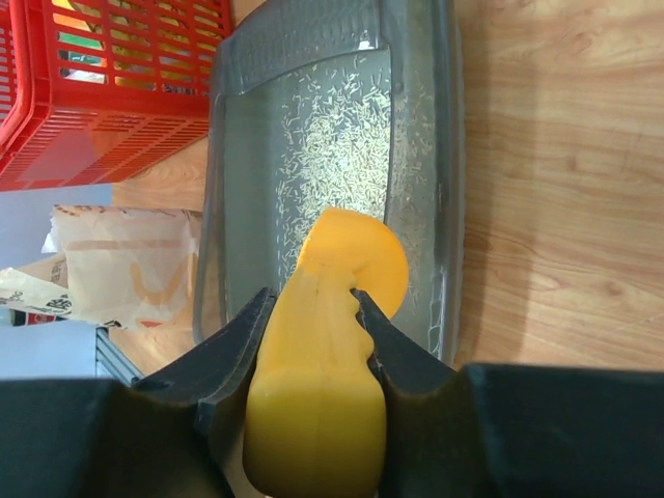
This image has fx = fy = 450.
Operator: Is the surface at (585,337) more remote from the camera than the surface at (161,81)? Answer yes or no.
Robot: No.
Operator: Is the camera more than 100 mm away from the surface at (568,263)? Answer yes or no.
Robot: Yes.
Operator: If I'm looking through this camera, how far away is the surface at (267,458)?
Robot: 70 mm.
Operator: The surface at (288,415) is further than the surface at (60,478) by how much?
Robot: 41 mm.
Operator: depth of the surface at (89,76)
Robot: 392 mm.
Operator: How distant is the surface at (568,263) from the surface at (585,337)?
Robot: 50 mm.
